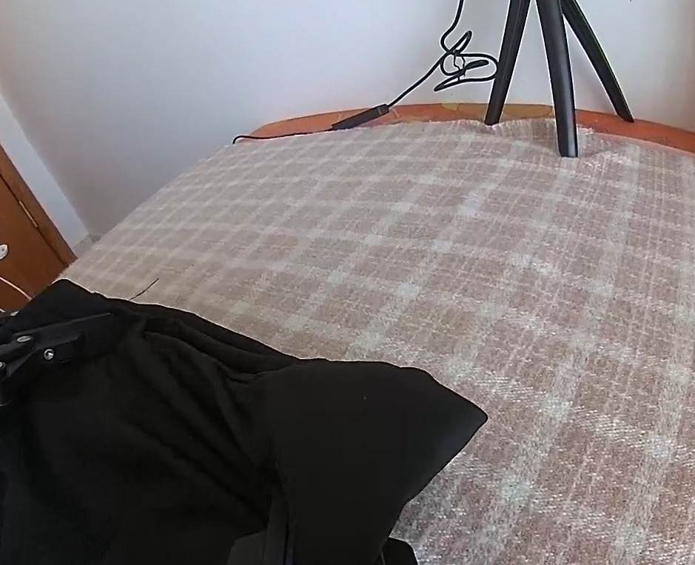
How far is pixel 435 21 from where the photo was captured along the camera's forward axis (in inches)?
17.66

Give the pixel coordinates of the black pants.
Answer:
(159, 445)

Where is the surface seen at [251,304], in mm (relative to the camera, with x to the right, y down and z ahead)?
(-58, 13, 270)

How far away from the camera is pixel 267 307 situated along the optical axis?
26.2 centimetres

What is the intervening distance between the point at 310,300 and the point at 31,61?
1.263 m

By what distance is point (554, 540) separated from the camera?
4.71 inches

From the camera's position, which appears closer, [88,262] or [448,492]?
[448,492]

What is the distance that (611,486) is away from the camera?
5.02 inches

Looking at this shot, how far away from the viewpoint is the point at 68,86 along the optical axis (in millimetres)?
928

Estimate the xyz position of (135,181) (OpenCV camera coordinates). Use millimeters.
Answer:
(-530, -283, 1069)

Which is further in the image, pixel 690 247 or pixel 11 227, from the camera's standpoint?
pixel 11 227

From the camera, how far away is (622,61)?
35.4 cm

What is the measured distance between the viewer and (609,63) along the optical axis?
36.3cm

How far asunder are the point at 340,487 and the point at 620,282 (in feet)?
0.604

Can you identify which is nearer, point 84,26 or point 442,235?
point 442,235

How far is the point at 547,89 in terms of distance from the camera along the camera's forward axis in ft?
1.417

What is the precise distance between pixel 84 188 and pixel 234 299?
1.339 m
